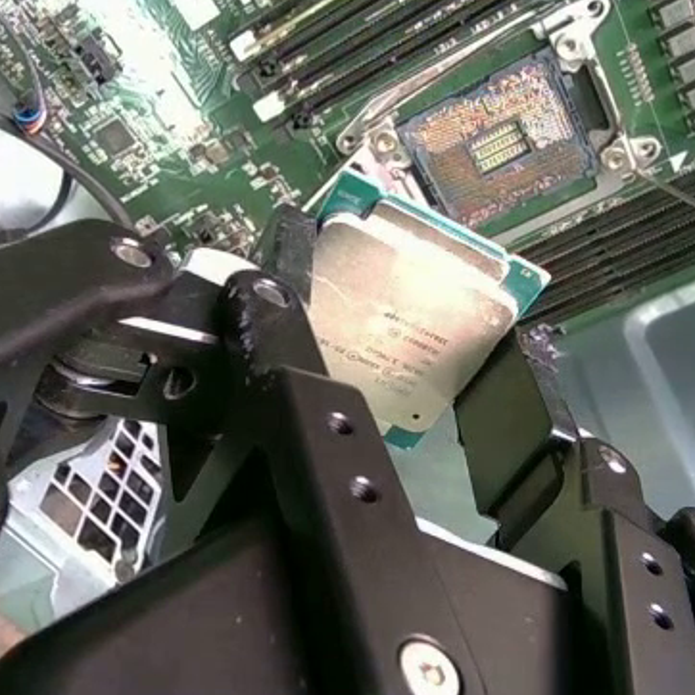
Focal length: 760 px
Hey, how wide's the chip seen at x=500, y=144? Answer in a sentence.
The chip seen at x=500, y=144 is roughly 57mm across.
